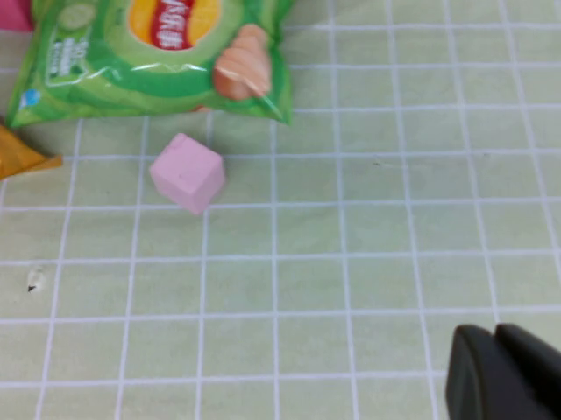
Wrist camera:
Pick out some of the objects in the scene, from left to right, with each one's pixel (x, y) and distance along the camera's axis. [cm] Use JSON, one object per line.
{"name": "green snack bag", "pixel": [83, 58], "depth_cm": 36.8}
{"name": "pink cube", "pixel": [187, 172], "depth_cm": 35.3}

